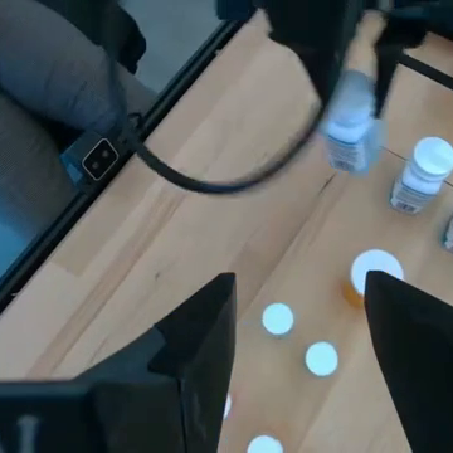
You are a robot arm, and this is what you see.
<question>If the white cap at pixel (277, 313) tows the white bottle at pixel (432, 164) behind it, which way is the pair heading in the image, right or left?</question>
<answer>left</answer>
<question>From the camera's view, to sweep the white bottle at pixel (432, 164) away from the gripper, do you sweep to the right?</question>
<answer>yes</answer>
